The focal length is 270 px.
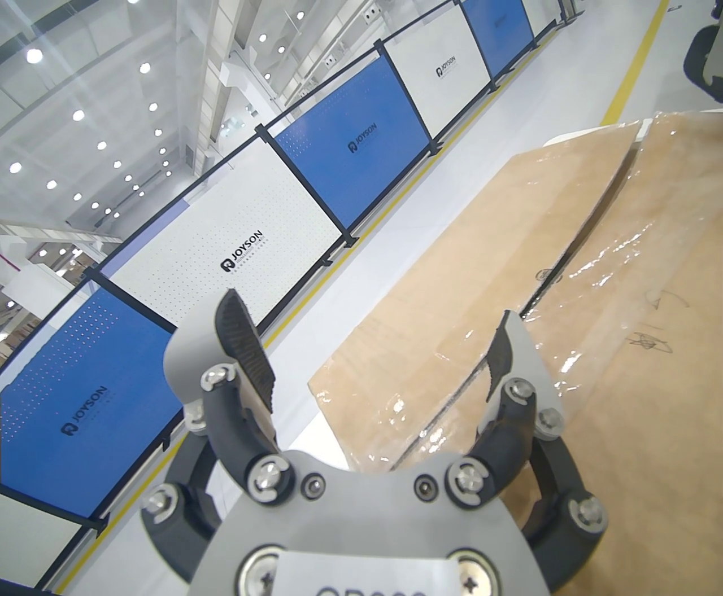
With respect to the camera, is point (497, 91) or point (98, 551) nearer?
point (98, 551)

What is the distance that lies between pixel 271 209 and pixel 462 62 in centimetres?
259.5

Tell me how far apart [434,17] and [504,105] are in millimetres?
1139

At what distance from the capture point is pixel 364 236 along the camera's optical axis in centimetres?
239.5

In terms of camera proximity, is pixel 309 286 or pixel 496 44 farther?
pixel 496 44

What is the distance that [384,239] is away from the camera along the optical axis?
6.989ft

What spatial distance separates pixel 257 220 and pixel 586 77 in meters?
2.87

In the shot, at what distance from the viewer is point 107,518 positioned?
65.13 inches

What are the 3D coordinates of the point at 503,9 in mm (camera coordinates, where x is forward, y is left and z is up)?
(2855, -1580, 3399)

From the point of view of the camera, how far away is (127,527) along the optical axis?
4.797ft

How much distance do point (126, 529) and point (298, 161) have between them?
8.848ft

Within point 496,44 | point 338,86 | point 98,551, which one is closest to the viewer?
point 98,551

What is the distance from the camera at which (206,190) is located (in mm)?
1832

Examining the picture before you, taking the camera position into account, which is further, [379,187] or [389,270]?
[379,187]

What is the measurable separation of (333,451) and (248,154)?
2140mm

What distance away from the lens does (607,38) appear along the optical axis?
88.41 inches

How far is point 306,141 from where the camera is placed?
209.9 cm

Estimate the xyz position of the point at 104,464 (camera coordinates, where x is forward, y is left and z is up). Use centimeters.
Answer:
(169.6, 181.0, -114.4)

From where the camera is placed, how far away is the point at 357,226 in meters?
2.47

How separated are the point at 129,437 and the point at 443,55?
4.25 metres

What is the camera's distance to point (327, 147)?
7.203ft

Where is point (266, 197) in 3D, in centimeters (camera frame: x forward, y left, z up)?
(200.8, 76.5, 76.0)

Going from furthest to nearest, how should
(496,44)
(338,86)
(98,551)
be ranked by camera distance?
(496,44), (338,86), (98,551)
